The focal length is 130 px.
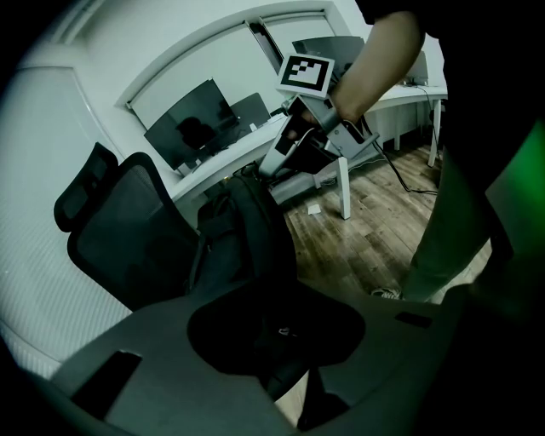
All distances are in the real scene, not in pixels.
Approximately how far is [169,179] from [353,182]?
72.13 inches

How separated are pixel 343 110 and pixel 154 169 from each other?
1.804ft

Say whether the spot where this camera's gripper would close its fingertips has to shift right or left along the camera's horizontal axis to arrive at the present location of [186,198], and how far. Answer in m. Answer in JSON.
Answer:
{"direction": "left", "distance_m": 0.439}

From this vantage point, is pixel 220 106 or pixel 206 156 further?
pixel 206 156

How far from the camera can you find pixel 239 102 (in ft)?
2.533

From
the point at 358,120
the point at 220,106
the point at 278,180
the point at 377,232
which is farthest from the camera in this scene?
the point at 278,180

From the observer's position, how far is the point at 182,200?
1.906ft

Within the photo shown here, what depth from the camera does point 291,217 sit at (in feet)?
4.152

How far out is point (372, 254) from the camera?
0.687m

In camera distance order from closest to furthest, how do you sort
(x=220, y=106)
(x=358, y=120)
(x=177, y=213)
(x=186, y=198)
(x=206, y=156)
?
1. (x=358, y=120)
2. (x=177, y=213)
3. (x=186, y=198)
4. (x=220, y=106)
5. (x=206, y=156)

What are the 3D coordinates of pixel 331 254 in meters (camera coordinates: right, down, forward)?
(0.415, 0.270, 0.834)

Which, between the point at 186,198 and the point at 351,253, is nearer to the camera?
the point at 186,198

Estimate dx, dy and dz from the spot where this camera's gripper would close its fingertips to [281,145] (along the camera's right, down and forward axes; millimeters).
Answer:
(5, -149, 52)

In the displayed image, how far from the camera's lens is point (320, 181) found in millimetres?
1401

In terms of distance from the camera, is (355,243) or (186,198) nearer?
(186,198)

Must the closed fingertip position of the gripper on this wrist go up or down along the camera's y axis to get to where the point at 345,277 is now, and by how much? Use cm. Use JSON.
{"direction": "down", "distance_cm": 32.6}

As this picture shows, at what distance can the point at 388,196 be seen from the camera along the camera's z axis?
0.870 meters

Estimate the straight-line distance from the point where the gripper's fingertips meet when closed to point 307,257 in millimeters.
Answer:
872

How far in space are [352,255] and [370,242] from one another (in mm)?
151

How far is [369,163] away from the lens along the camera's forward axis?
1236 mm

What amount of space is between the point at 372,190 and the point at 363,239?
53.4 centimetres

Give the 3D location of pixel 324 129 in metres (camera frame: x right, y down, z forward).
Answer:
(0.065, -0.107, 0.135)

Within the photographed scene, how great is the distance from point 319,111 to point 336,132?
0.127 ft

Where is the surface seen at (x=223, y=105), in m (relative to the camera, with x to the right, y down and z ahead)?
(-0.319, -0.728, 0.667)

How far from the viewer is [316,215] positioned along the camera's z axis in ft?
3.736

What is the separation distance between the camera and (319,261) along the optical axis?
33.04 inches

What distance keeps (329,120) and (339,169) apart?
65.6 centimetres
